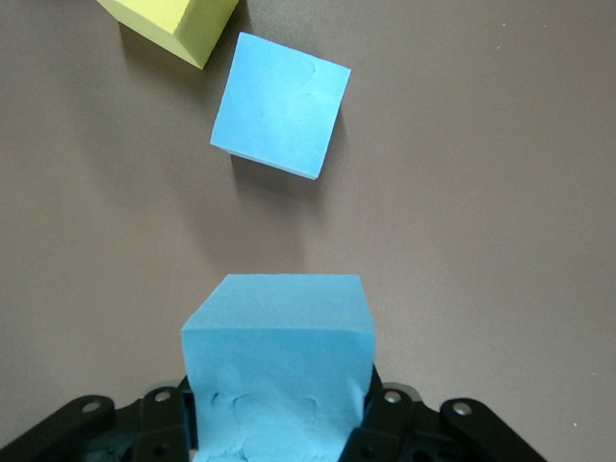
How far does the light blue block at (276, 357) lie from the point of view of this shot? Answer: About 11.4 cm.
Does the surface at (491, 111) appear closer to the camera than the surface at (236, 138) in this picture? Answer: Nope.
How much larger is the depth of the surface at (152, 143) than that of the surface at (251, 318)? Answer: About 13.5 cm.
